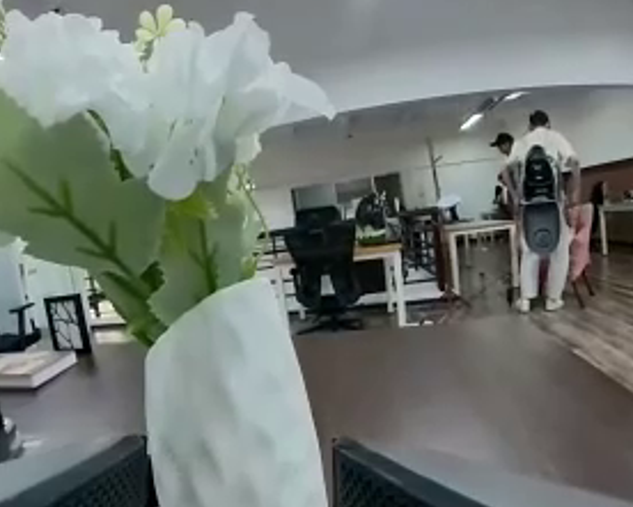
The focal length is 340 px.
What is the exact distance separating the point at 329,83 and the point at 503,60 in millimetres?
1896

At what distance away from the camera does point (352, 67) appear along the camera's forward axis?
3540mm

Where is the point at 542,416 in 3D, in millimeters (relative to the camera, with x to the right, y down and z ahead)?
(252, 171, 339)

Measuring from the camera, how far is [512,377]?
44.2cm

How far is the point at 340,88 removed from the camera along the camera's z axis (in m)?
3.572

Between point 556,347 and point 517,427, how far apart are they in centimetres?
24.5

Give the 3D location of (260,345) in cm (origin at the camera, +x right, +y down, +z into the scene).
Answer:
(-1.8, 3.0, 11.1)

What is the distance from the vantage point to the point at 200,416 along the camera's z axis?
0.103 m

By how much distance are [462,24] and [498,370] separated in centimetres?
415.4

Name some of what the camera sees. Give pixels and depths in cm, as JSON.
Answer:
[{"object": "vase", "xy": [239, 462], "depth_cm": 10.4}]

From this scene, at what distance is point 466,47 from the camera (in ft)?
11.186

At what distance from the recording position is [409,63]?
11.426ft

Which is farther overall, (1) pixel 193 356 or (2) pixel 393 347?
(2) pixel 393 347

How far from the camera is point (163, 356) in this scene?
0.106 meters

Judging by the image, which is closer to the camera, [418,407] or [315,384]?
[418,407]

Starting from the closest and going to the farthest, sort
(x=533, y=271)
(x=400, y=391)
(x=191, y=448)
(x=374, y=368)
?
(x=191, y=448), (x=400, y=391), (x=374, y=368), (x=533, y=271)

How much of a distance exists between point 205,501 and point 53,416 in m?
0.479

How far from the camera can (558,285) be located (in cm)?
279.1
